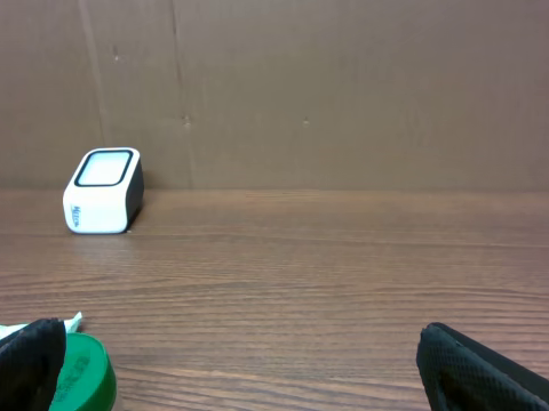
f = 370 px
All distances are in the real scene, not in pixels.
<question>Based on this photo, what's the distance between point (160, 202) and point (246, 190)?</question>
<answer>About 0.145 meters apart.</answer>
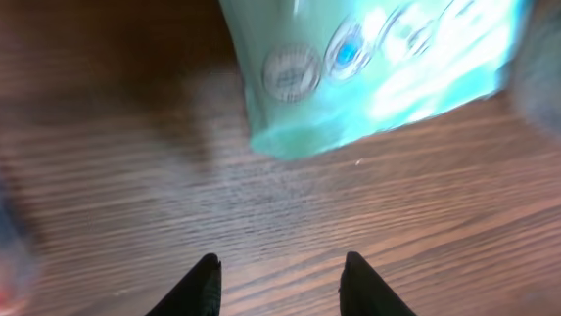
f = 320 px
<question>Based on this photo, what's the distance between point (328, 309) and point (214, 263)?</question>
<answer>About 0.109 meters apart.</answer>
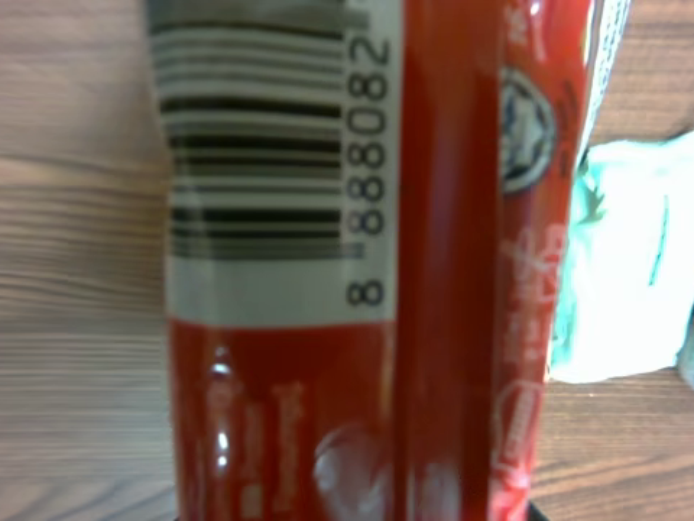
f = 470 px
<question>Based on this photo, what's the distance between point (12, 122) and point (41, 333)?</question>
<answer>About 0.094 meters apart.</answer>
